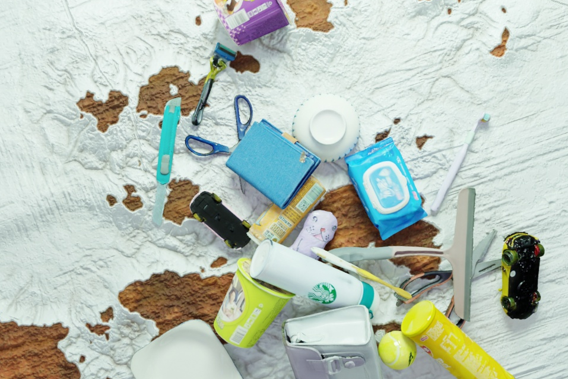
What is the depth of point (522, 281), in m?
0.914
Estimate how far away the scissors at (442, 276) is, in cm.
95.6
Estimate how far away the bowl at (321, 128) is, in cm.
90.6
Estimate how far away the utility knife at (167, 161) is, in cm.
93.8
